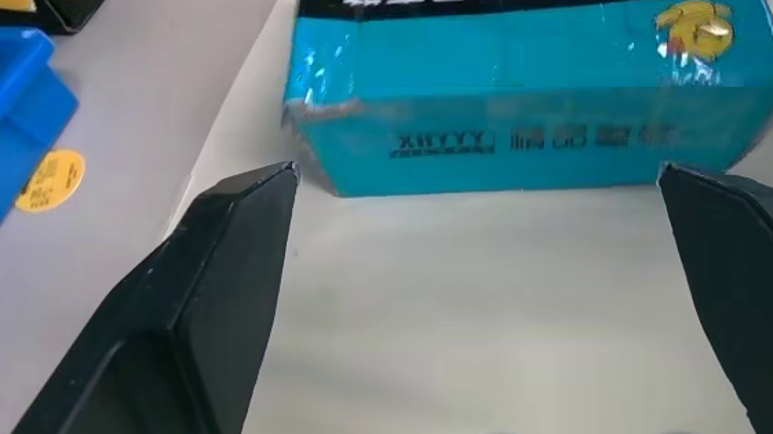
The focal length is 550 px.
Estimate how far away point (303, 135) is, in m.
0.250
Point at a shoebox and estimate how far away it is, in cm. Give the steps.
Position in the image: (568, 35)
Edges: (291, 60), (772, 19)
Apparent size = √((772 − 291)² + (60 − 19)²) = 483 px
Physical size ≈ 20.6 cm
Depth = focal length × physical size / apparent size = 550 × 20.6 / 483 = 23.5 cm
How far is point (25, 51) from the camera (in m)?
0.319
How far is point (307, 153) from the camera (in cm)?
31.9
